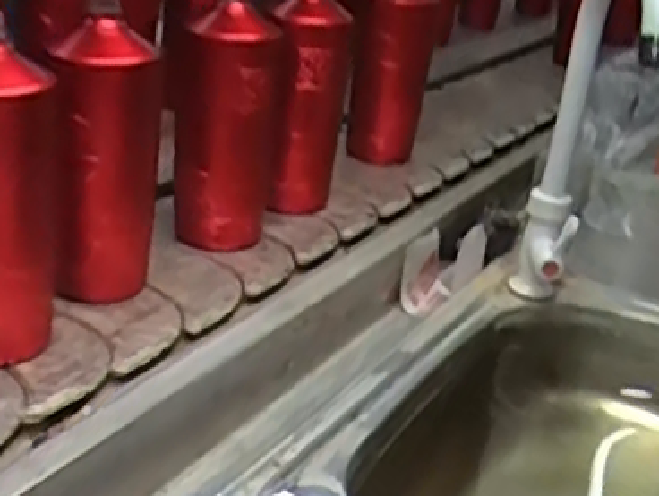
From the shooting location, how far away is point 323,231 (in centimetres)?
89.9

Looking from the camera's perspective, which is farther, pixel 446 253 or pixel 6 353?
pixel 446 253

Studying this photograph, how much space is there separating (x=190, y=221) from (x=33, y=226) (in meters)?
0.228

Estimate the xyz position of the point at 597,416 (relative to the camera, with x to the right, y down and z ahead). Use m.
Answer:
(0.217, 0.137, 0.837)

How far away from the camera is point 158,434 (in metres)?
0.604

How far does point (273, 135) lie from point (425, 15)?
26.2 cm

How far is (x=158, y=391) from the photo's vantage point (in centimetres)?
60.8

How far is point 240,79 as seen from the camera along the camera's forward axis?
799 mm

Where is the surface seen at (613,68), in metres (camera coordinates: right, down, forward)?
(0.303, -0.191, 1.104)

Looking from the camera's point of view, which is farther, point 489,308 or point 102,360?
point 489,308

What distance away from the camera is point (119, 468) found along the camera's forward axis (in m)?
0.586

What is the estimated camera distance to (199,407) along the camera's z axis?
0.644 metres

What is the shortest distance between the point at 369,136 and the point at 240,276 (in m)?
0.374

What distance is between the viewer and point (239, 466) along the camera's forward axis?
695mm

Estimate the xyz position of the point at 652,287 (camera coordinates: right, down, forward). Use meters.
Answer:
(0.280, 0.034, 0.897)

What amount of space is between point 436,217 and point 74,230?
1.195 feet

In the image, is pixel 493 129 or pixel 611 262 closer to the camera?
pixel 611 262

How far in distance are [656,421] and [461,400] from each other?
0.613 ft

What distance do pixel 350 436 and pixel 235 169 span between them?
270mm

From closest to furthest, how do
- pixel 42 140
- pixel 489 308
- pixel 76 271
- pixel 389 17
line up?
pixel 42 140
pixel 76 271
pixel 489 308
pixel 389 17

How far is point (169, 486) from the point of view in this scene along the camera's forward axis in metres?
0.638

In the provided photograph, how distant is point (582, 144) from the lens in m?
1.037

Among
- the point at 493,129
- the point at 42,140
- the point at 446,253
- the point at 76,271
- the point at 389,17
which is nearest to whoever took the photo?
the point at 42,140
